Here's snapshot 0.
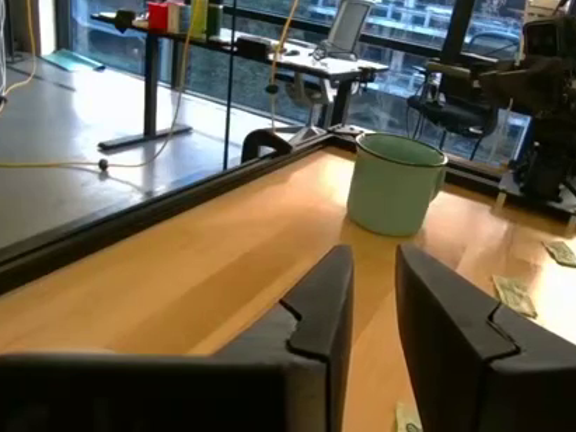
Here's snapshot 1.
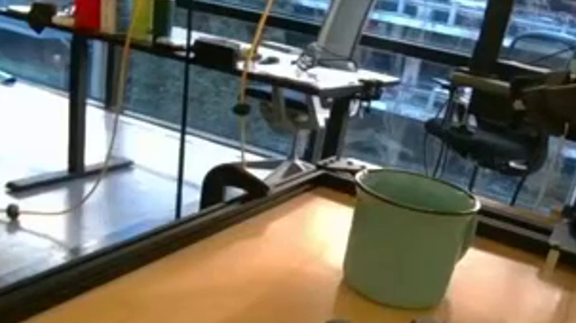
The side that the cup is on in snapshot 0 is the right.
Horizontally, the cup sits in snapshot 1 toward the right.
